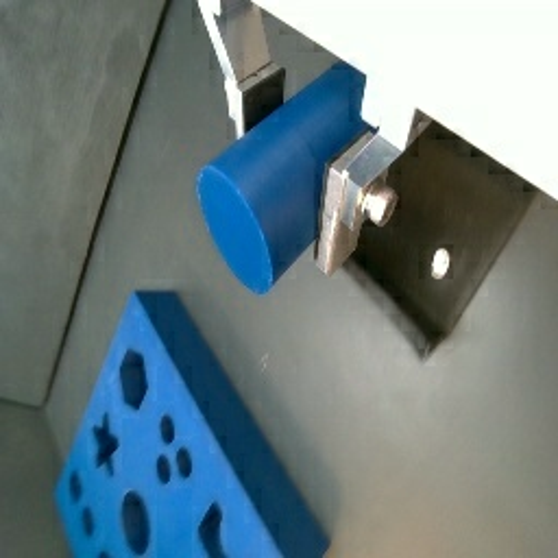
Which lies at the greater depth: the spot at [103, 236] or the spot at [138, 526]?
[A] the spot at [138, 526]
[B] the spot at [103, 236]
[B] the spot at [103, 236]
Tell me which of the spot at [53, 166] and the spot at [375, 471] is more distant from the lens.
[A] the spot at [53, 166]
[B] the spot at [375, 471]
[A] the spot at [53, 166]
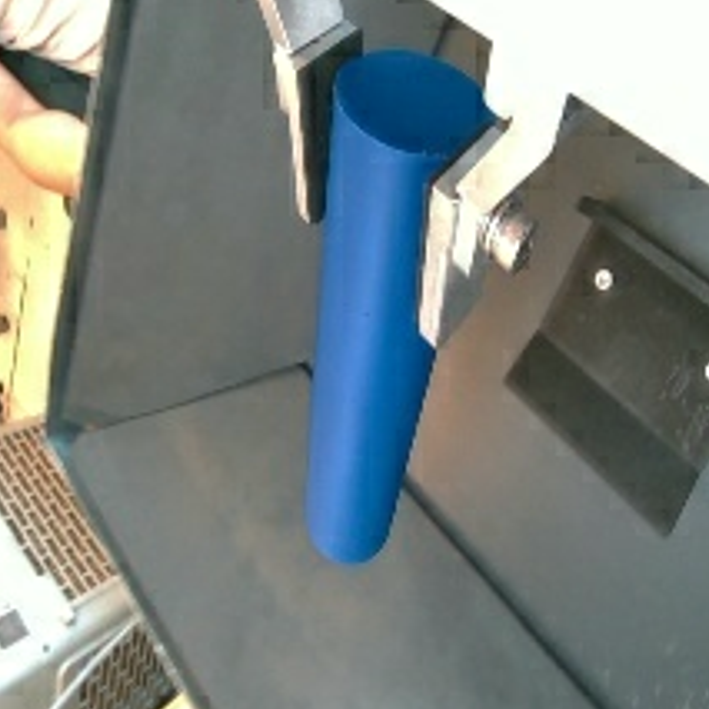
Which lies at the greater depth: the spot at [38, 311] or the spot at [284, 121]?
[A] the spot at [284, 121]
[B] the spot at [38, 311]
[B] the spot at [38, 311]
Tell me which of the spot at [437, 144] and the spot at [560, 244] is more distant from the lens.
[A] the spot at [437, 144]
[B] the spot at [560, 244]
[B] the spot at [560, 244]
